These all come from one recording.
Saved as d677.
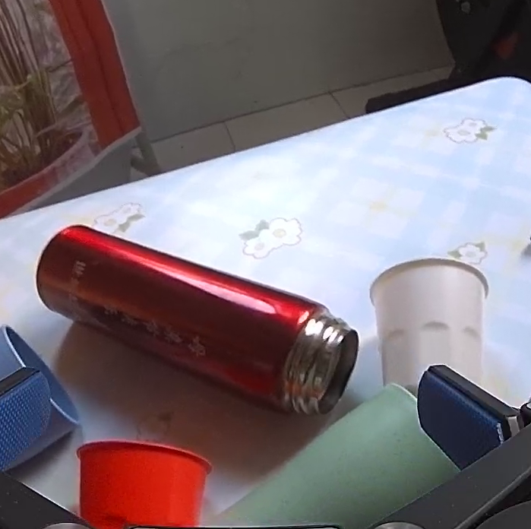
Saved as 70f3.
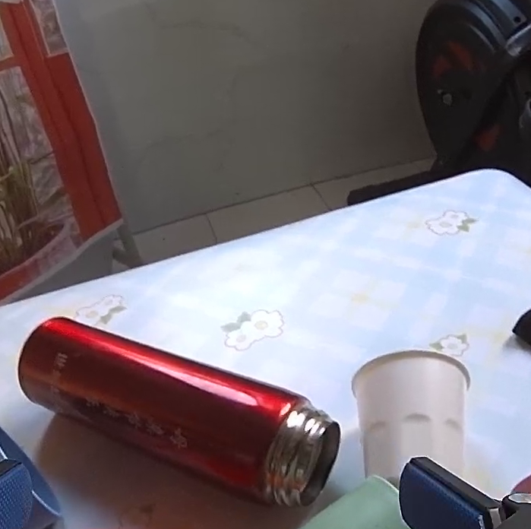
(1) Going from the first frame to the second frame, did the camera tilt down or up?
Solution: up
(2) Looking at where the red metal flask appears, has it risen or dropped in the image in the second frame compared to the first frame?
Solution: dropped
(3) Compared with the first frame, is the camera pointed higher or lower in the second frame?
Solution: higher
